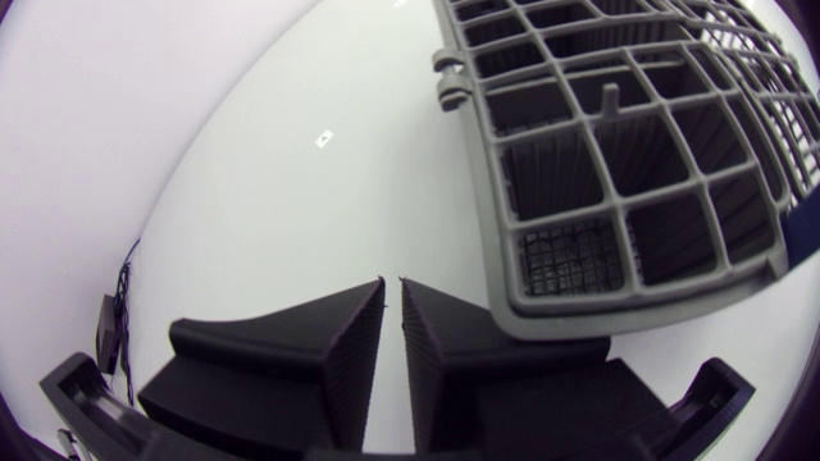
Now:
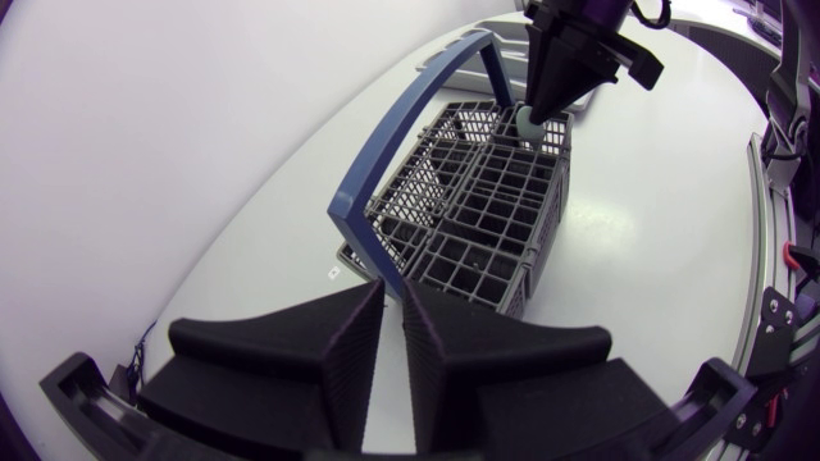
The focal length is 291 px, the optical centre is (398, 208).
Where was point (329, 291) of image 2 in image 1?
[316, 163]
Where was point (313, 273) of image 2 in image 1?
[297, 143]
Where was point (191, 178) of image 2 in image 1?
[171, 64]
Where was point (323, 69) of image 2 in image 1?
out of view
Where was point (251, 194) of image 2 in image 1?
[242, 75]
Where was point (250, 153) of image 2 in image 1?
[240, 28]
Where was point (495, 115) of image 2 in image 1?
out of view
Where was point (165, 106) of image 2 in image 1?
out of view
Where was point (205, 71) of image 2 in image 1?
out of view
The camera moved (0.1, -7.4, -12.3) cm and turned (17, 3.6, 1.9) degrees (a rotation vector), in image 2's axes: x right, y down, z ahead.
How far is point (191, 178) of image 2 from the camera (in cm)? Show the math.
Same point in image 1: (171, 64)
Lens distortion: too large to triangulate
Depth ≈ 52.9 cm
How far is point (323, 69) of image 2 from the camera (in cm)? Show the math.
Same point in image 1: out of view, so can't triangulate
Depth ≈ 65.7 cm
